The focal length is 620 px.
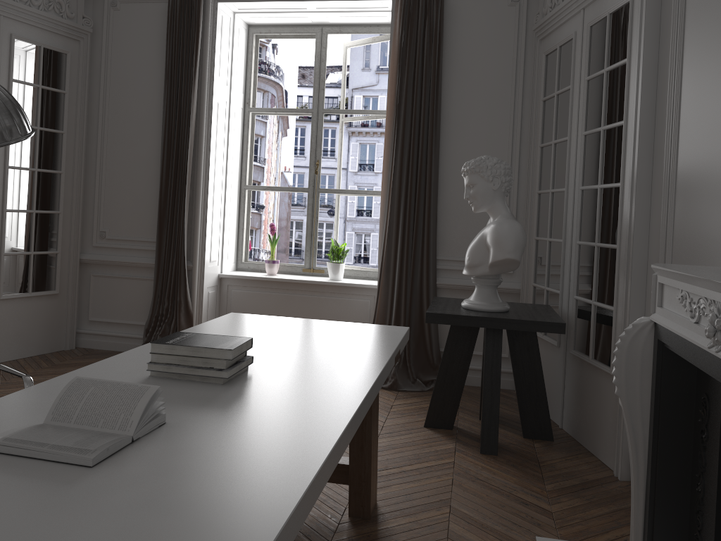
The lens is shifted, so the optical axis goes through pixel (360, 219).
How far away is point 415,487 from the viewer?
2933 millimetres

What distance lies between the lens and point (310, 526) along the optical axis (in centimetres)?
252

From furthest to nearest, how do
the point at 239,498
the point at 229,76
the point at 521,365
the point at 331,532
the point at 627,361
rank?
the point at 229,76
the point at 521,365
the point at 331,532
the point at 627,361
the point at 239,498

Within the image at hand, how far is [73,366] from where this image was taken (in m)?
4.78

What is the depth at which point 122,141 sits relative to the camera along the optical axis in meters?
5.39

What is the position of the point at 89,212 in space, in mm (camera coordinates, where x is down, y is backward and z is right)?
(-66, -5449, -2376)

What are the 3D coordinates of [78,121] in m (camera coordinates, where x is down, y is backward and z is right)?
(-0.84, -5.29, -2.40)

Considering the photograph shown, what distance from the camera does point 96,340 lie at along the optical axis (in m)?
5.39

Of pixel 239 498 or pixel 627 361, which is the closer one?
pixel 239 498

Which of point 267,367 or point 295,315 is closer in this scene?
point 267,367

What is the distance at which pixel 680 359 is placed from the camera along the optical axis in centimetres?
218

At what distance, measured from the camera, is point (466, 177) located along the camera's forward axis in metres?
3.73

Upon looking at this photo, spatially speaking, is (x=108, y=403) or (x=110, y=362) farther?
(x=110, y=362)

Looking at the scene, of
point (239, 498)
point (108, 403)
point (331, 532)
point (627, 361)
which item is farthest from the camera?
point (331, 532)

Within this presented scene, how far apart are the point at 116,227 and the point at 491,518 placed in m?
4.01

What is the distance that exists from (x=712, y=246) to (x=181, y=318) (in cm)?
392

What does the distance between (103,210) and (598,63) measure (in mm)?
4131

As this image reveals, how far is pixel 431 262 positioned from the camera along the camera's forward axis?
4798mm

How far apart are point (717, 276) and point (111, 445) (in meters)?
1.66

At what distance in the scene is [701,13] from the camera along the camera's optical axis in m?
2.80

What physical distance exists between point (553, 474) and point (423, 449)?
2.26ft

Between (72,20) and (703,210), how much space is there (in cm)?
491

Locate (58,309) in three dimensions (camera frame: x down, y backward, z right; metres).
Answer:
(0.75, -5.22, -2.54)
